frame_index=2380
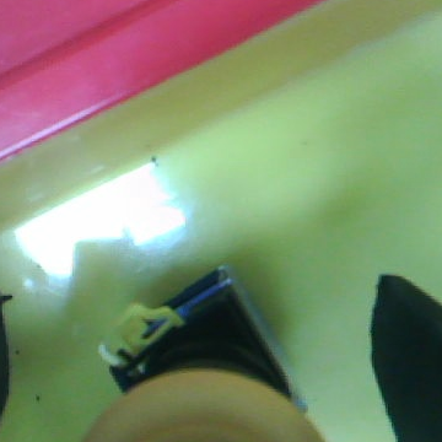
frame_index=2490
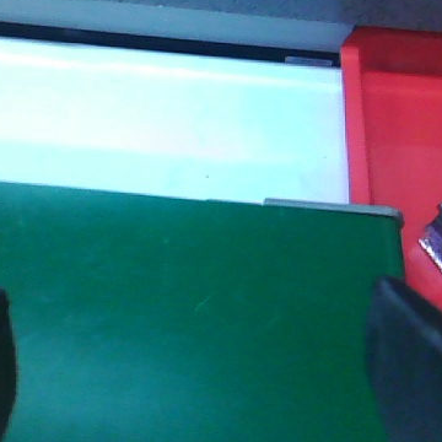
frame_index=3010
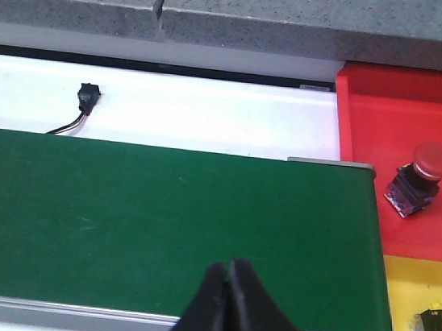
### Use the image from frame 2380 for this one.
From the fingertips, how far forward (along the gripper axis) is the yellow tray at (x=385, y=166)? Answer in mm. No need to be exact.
~41 millimeters

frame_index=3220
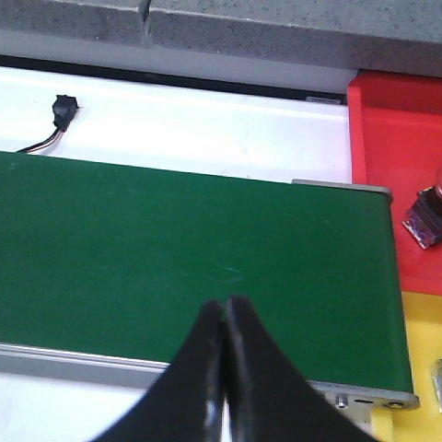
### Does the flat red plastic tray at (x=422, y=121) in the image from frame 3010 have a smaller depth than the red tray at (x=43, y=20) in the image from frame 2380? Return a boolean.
False

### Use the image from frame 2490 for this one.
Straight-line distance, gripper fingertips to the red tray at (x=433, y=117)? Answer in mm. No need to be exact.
~385 millimeters

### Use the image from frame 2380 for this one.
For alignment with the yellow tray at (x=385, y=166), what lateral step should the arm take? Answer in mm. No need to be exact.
48 millimeters right

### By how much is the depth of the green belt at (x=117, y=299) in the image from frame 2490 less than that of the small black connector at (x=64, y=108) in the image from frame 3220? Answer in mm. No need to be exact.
155 millimeters

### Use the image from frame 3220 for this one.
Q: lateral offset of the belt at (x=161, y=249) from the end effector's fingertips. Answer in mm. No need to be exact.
43 millimeters left

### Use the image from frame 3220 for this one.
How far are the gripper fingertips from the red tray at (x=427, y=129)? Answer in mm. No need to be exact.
~434 millimeters

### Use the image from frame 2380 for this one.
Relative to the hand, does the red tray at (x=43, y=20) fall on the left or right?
Left

